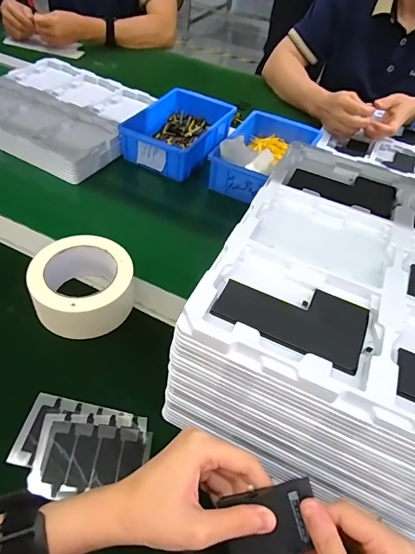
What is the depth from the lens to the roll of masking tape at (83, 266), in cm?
43.8
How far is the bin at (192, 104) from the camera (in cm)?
69.7
